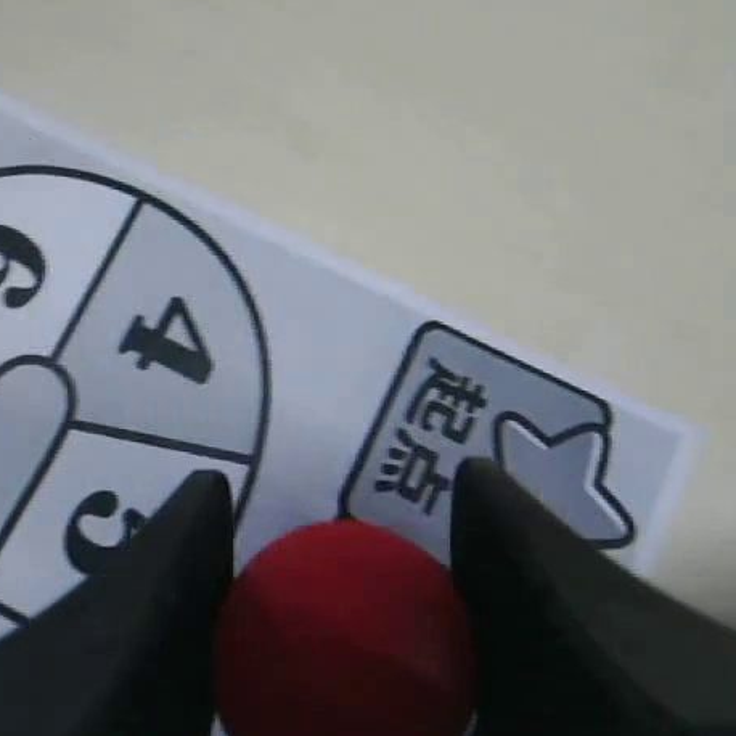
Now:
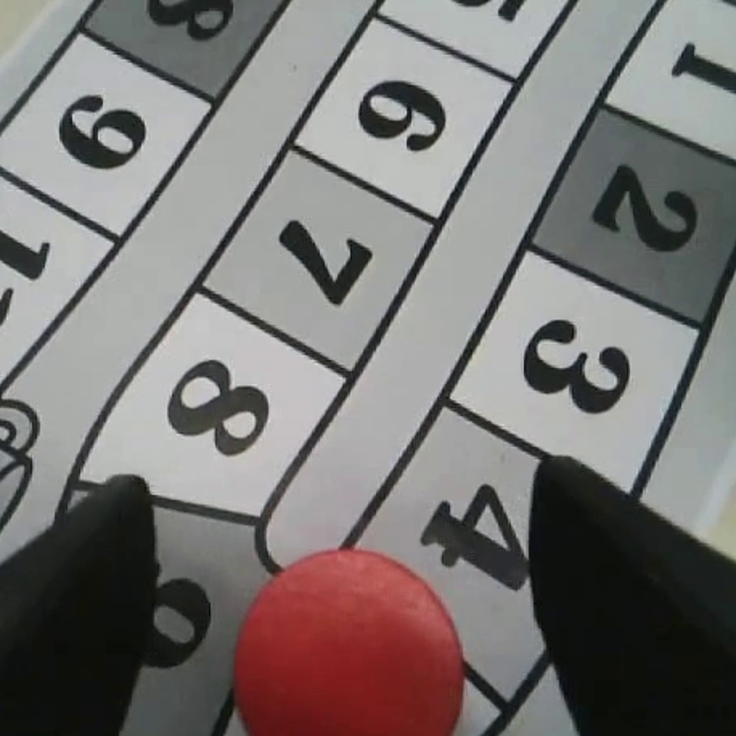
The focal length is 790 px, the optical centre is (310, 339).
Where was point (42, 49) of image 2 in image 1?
out of view
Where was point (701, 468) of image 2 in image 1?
out of view
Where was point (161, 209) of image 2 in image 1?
out of view
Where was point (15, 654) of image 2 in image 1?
on the gripper
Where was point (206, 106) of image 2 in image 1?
out of view
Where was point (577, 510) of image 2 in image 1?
on the gripper
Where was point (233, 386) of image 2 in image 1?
out of view
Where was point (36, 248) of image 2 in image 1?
out of view
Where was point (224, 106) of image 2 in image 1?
out of view
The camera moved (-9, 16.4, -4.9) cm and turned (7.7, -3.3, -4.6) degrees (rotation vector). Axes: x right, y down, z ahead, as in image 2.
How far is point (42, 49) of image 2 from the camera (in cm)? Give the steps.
In image 1: out of view, so can't triangulate
Depth by eye: about 22.2 cm
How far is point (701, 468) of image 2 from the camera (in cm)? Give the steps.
In image 1: out of view, so can't triangulate
Depth by eye: about 17.7 cm
